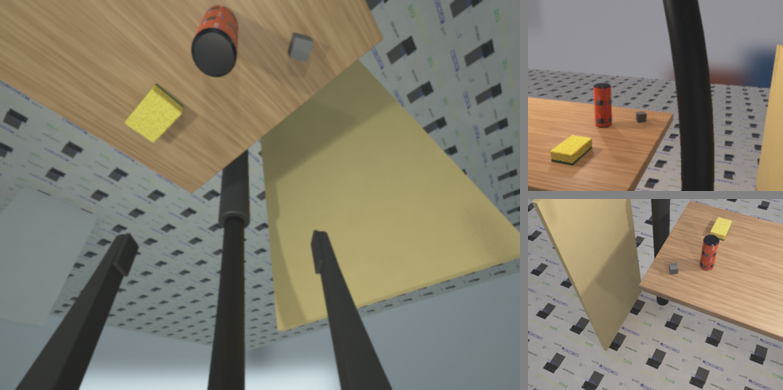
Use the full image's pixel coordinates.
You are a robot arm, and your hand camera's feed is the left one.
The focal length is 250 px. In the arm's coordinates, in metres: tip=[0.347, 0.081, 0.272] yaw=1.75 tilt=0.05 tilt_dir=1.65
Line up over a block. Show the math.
Block: at (299, 47)
Where the gripper would land: (234, 59)
Offset right in the image ≈ 0.097 m
Offset up in the image ≈ -0.020 m (measured in the arm's xy plane; from this camera angle, the point appears above the landing spot)
Image right, in the arm's axes = (cos(yaw), sin(yaw)) = (cos(1.75), sin(1.75)) = (-0.178, 0.984)
Image up, in the arm's axes = (-sin(yaw), cos(yaw)) = (-0.984, -0.178)
Move = offset right · image right + offset up · image up = 0.097 · (-0.178, 0.984) + (-0.020) · (-0.984, -0.178) = (0.002, 0.099) m
Goal = tip + move = (0.347, 0.081) + (0.002, 0.099) = (0.349, 0.180) m
Distance to move = √(0.002² + 0.099²) = 0.099 m
Already lined up (within 0.02 m)? 0.099 ≥ 0.02, so no
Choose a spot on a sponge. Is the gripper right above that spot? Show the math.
Sponge: at (154, 113)
Where the gripper would land: (234, 59)
Offset right in the image ≈ -0.155 m
Offset up in the image ≈ -0.117 m
Image right, in the arm's axes = (cos(yaw), sin(yaw)) = (cos(1.75), sin(1.75)) = (-0.178, 0.984)
Image up, in the arm's axes = (-sin(yaw), cos(yaw)) = (-0.984, -0.178)
Move = offset right · image right + offset up · image up = -0.155 · (-0.178, 0.984) + (-0.117) · (-0.984, -0.178) = (0.143, -0.132) m
Goal = tip + move = (0.347, 0.081) + (0.143, -0.132) = (0.490, -0.051) m
Distance to move = √(0.143² + (-0.132)²) = 0.195 m
Lined up (within 0.02 m)? 0.195 ≥ 0.02, so no
